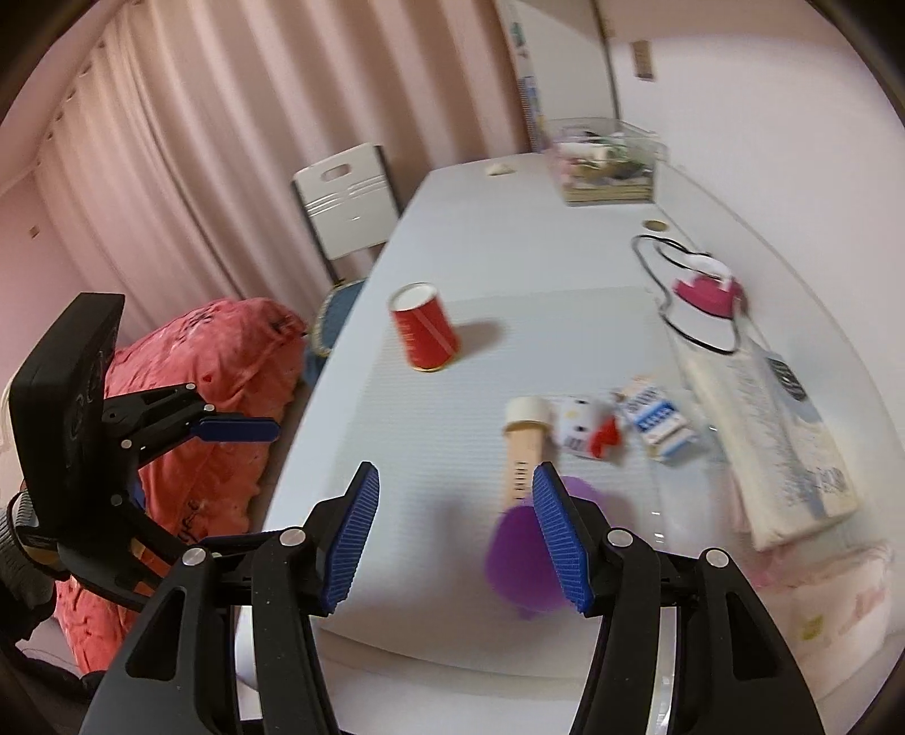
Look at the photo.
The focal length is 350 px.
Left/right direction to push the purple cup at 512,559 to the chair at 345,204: left.
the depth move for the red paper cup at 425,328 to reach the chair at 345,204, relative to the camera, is farther
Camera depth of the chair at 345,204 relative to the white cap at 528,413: farther.
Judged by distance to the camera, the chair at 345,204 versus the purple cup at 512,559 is farther.
